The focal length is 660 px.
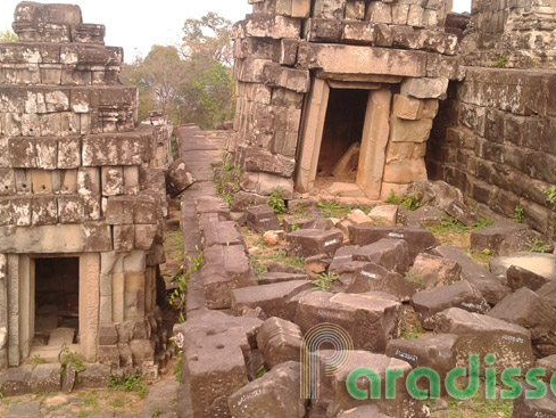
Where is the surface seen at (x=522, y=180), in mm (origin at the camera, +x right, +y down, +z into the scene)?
(2909, -338, 7923)

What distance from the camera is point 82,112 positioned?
901cm

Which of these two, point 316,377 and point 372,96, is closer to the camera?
point 316,377

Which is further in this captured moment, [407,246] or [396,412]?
[407,246]

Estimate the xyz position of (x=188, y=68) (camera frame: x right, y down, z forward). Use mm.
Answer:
(-5211, -8111, 38217)

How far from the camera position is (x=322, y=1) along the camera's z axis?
920 cm

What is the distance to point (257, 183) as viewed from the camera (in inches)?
373

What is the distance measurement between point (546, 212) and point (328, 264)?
8.59 feet

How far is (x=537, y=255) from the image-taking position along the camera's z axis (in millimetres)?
6560

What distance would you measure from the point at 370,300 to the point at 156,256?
569cm

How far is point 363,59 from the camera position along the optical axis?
9.24m

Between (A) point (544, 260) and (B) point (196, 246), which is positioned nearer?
(A) point (544, 260)

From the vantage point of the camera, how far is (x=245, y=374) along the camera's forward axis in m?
4.13

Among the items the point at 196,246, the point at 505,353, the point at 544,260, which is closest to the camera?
the point at 505,353

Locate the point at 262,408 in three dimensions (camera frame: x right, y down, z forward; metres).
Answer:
(-0.09, 1.14, 3.79)

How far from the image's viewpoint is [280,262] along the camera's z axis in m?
6.97

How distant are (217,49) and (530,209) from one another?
35831 millimetres

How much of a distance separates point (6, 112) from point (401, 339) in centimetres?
662

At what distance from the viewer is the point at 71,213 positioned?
8.95m

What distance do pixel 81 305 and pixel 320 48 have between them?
16.2ft

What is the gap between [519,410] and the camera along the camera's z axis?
3861mm

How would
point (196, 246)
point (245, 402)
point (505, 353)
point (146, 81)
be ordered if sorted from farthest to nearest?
1. point (146, 81)
2. point (196, 246)
3. point (505, 353)
4. point (245, 402)

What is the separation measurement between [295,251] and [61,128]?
3.95m
